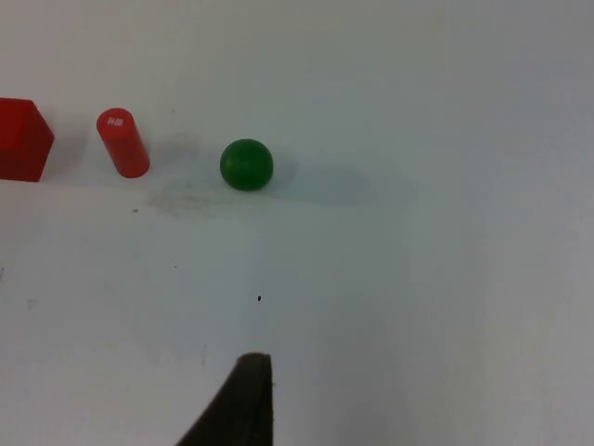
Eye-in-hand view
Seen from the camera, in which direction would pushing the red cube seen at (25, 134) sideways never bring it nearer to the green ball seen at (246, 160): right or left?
Left

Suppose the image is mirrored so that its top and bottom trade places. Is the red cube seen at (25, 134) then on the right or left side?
Left

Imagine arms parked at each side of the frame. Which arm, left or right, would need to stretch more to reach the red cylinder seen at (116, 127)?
Right

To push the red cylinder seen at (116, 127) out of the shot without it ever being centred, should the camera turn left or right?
Right

